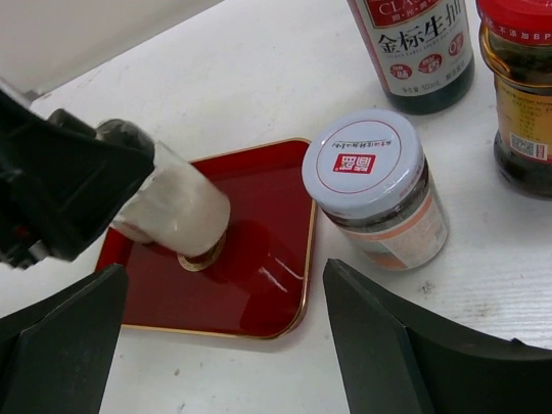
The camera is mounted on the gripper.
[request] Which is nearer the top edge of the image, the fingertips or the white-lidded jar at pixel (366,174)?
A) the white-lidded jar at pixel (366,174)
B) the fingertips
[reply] A
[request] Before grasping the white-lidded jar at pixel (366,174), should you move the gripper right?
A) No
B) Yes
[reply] B
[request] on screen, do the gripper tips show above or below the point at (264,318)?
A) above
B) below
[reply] A
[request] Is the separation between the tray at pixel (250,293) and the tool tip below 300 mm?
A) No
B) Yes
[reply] B
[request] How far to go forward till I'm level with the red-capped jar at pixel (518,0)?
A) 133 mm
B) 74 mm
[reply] B
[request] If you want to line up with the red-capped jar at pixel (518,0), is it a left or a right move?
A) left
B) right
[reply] B
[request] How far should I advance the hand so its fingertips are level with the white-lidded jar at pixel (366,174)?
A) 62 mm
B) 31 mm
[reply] A
